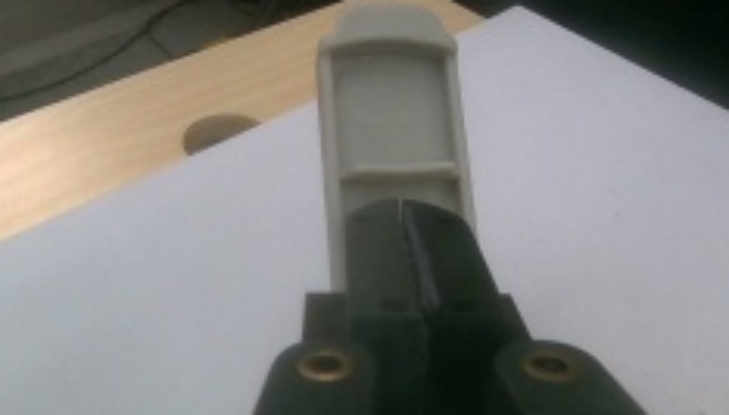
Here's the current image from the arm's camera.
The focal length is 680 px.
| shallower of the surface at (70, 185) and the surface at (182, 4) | surface at (70, 185) |
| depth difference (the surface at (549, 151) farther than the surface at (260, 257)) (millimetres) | 83 |
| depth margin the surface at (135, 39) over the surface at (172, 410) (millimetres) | 1343 |
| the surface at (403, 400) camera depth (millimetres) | 78 |
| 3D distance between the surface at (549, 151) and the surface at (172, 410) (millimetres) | 237 |
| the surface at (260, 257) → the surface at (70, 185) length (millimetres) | 115 |
